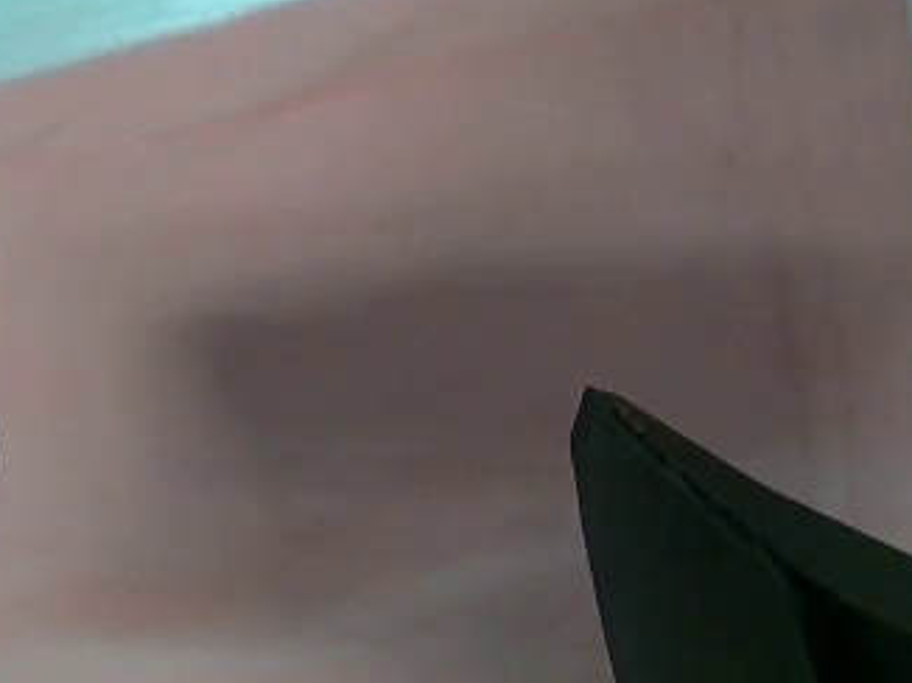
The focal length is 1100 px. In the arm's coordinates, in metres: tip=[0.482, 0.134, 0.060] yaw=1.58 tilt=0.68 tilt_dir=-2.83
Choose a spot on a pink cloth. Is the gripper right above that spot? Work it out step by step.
Pink cloth: at (283, 278)
Spot straight below the gripper: (350, 332)
Offset right in the image ≈ -0.012 m
Offset up in the image ≈ 0.008 m
Image right, in the arm's axes = (cos(yaw), sin(yaw)) = (cos(1.58), sin(1.58)) = (-0.009, 1.000)
Image up, in the arm's axes = (-sin(yaw), cos(yaw)) = (-1.000, -0.009)
Move = offset right · image right + offset up · image up = -0.012 · (-0.009, 1.000) + 0.008 · (-1.000, -0.009) = (-0.008, -0.012) m
Goal = tip + move = (0.482, 0.134) + (-0.008, -0.012) = (0.474, 0.122) m
Distance to move = √((-0.008)² + (-0.012)²) = 0.014 m
Lined up (within 0.02 m)? 0.014 < 0.02, so yes
